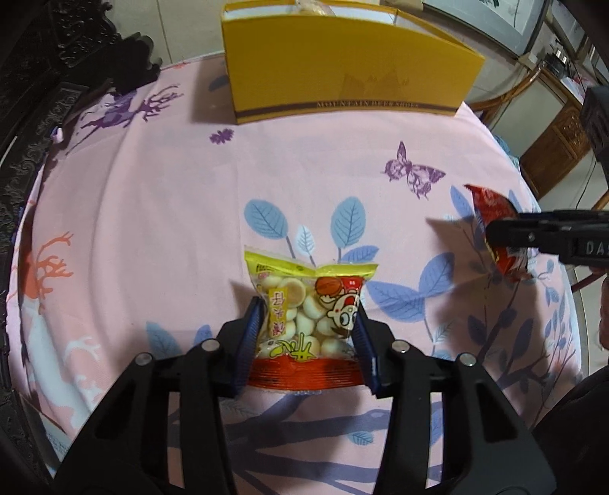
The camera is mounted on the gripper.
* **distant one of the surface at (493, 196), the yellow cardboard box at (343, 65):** yellow cardboard box at (343, 65)
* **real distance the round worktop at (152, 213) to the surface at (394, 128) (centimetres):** 27.5
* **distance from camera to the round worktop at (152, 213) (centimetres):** 17.7
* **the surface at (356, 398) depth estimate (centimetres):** 12.9
